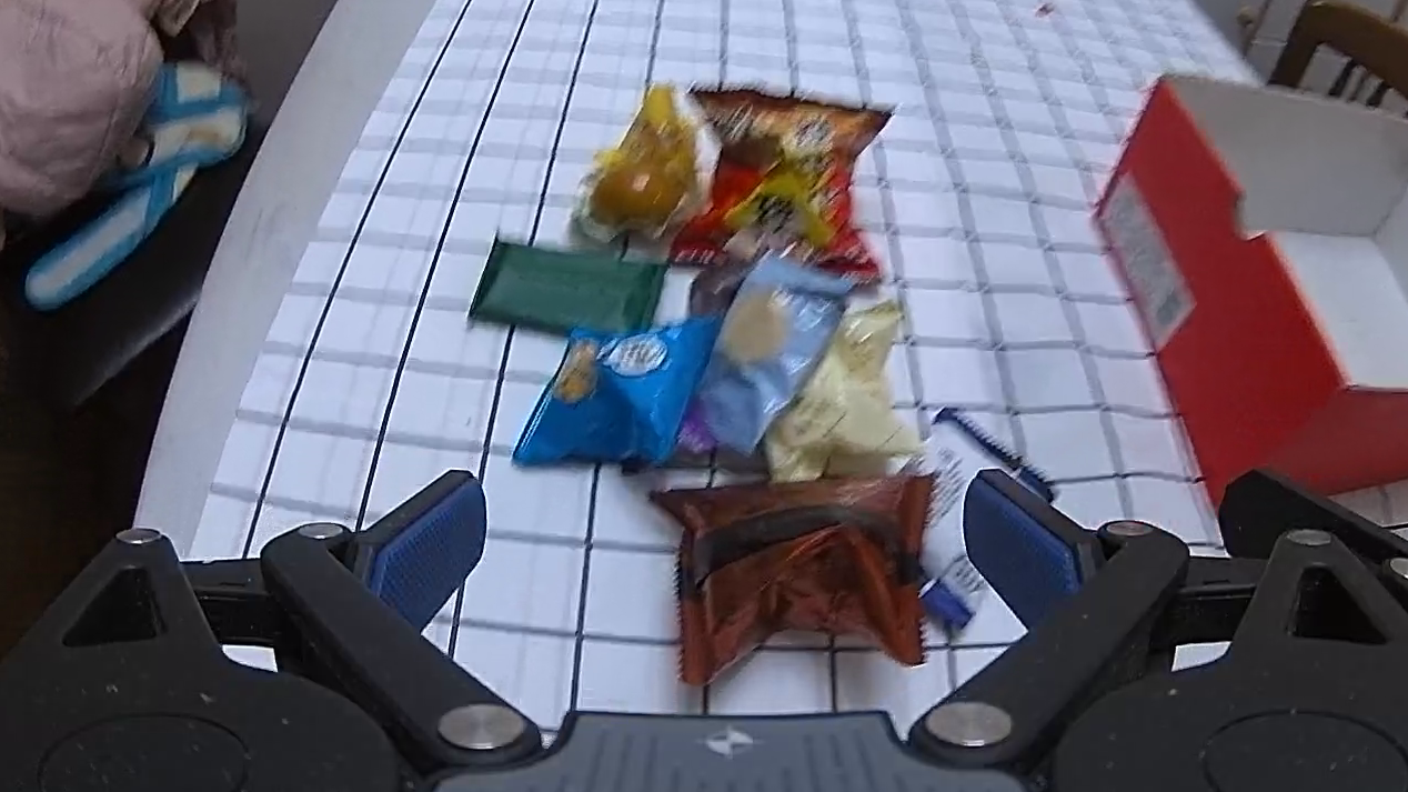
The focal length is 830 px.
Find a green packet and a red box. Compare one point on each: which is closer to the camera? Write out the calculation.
Green packet: pixel (553, 291), depth ≈ 38.4 cm
Red box: pixel (1330, 291), depth ≈ 45.6 cm
Compare the depths: 38.4 < 45.6
Answer: green packet
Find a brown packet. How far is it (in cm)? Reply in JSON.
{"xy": [818, 552], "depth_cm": 26.3}
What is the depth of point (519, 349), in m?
0.372
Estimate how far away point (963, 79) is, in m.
0.564
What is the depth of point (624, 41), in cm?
55.0
